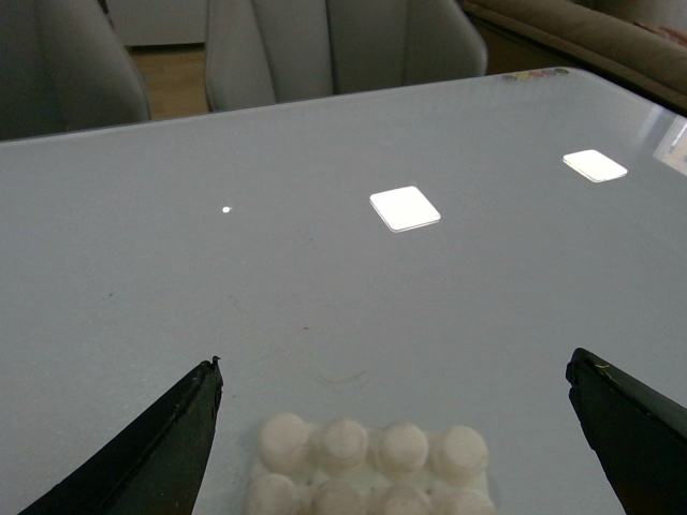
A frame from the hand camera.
Query: Distance to the spot at (x=67, y=343) exceeds distance to the spot at (x=75, y=423) by how much?
a. 3.9 cm b. 37.7 cm c. 17.7 cm d. 8.3 cm
Result: a.
Query: Estimate the distance from the camera to the spot at (x=395, y=304).
a. 33.4 cm b. 17.0 cm c. 65.7 cm d. 8.6 cm
Result: a.
Query: how far away is the spot at (x=515, y=340) from the camera in this shot
a. 52.6 cm b. 31.5 cm
Result: b.
